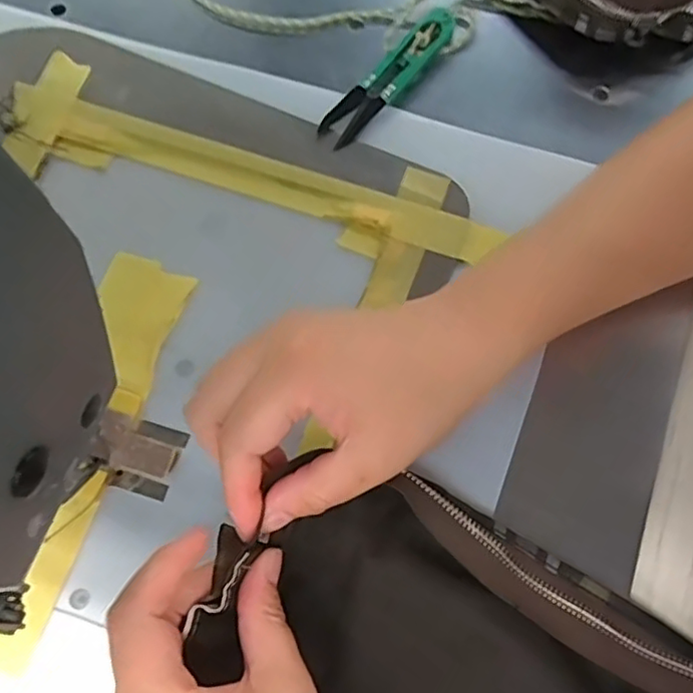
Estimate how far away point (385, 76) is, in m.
0.350
